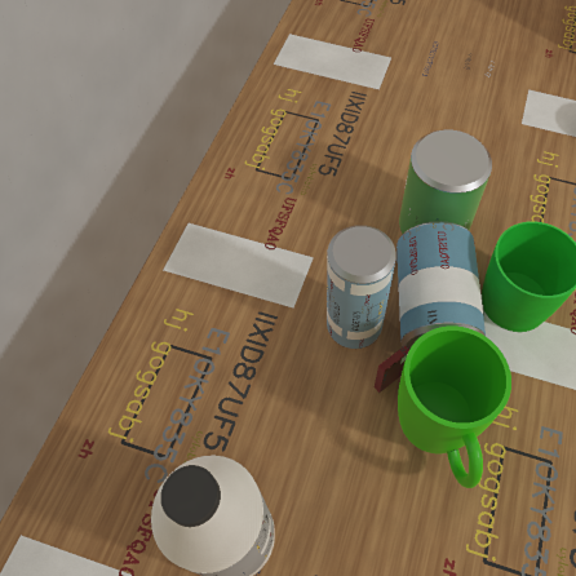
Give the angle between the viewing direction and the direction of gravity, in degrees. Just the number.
29
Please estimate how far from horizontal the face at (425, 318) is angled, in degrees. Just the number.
32
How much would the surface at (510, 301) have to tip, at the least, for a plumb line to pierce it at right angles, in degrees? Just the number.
87
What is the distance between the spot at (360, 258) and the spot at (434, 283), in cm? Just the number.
9
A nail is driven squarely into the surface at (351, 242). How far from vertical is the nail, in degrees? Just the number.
0
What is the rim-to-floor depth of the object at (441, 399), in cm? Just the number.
10
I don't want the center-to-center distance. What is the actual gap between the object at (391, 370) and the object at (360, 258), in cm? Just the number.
3
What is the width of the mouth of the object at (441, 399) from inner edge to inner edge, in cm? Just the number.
7
